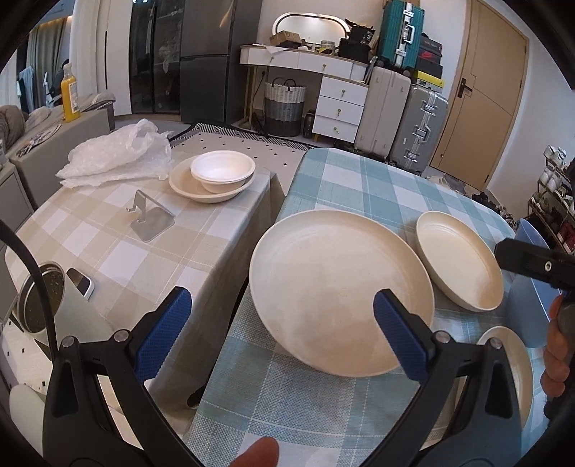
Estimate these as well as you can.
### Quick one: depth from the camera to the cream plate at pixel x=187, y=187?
Approx. 529 mm

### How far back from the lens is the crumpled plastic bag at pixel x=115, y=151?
Approx. 512 mm

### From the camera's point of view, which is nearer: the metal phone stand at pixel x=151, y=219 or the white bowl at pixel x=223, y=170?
The metal phone stand

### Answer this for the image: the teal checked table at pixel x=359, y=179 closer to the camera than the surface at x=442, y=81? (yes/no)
Yes

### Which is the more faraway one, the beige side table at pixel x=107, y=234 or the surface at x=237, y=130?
The surface at x=237, y=130

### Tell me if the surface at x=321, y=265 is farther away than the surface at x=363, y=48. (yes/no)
No

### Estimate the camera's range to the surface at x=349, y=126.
Approx. 1928 mm

